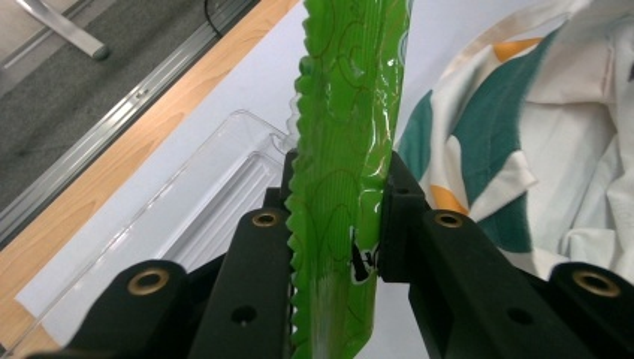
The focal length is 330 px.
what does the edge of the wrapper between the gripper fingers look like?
zigzag, like saw teeth
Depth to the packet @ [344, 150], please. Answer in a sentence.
The photo places the packet @ [344, 150] at a depth of 7.7 centimeters.
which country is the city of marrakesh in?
morocco
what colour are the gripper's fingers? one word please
black
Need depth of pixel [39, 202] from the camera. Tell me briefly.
From the lens, pixel [39, 202] is about 103.6 centimeters away.
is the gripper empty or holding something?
holding something
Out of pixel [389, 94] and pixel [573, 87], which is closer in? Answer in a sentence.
Looking at pixel [389, 94] and pixel [573, 87], the camera sits closer to pixel [389, 94].
